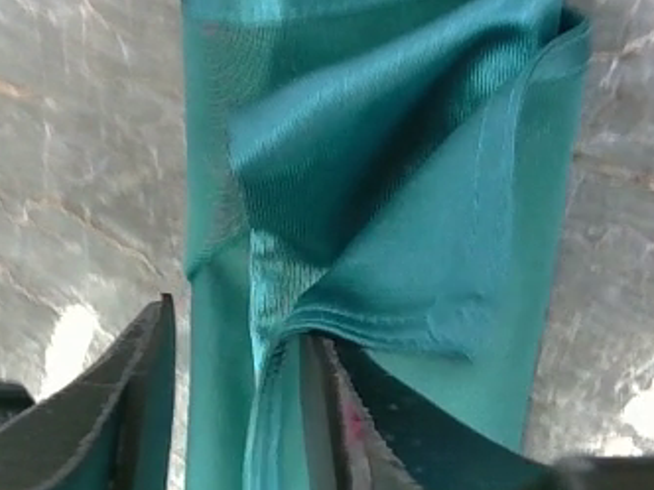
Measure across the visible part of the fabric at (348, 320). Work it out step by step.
True size ≈ 8.5 cm
Opposite edges: (193, 320), (542, 322)
Size in the image = √((542 − 193)² + (322 − 320)²) = 349 px
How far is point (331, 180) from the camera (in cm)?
15.8
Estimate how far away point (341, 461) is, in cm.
8.1
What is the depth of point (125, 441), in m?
0.087
